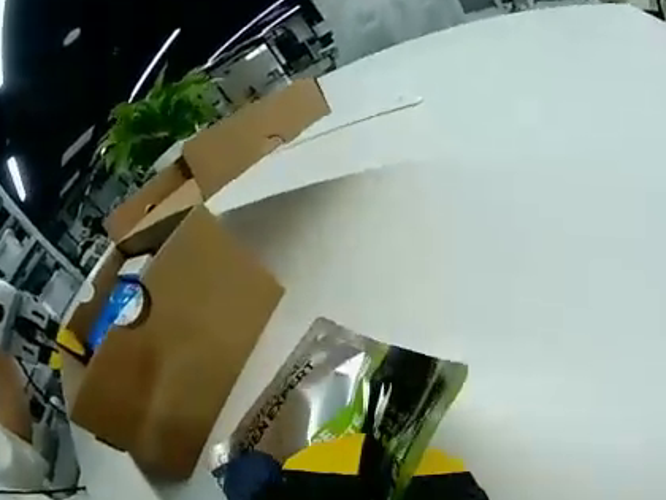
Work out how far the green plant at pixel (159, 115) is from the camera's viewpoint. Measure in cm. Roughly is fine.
about 73 cm

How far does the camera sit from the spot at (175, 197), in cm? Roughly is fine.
about 37 cm

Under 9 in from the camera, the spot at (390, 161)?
no

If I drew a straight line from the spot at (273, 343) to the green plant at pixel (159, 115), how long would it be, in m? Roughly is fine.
about 0.79 m

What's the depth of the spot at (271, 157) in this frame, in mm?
about 552 mm

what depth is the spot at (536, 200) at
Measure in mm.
about 169 mm

